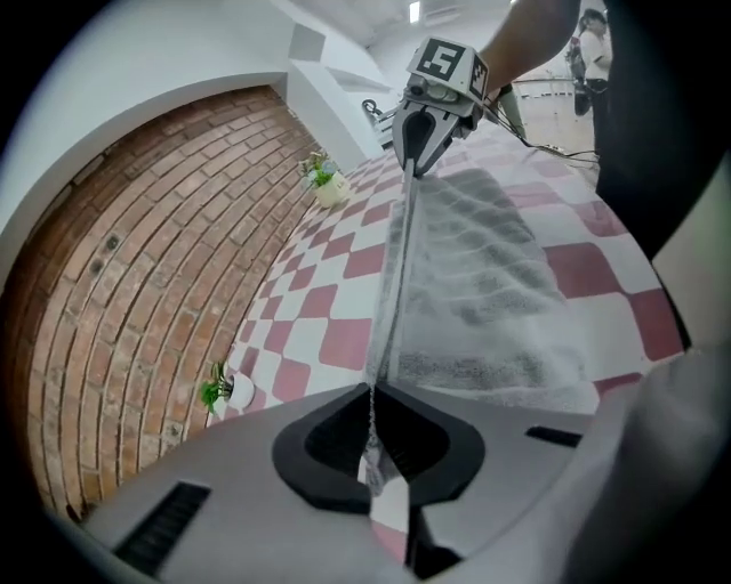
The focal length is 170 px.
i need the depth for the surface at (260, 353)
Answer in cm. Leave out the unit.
31.5
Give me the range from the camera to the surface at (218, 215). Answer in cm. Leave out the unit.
41.7
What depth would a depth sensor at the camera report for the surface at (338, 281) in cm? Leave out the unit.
29.3
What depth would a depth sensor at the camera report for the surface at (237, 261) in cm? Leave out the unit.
46.8
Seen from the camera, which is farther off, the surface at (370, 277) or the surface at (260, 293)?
surface at (260, 293)
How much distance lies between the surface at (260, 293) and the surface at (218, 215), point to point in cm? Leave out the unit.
29.9
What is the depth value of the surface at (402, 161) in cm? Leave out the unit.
21.4
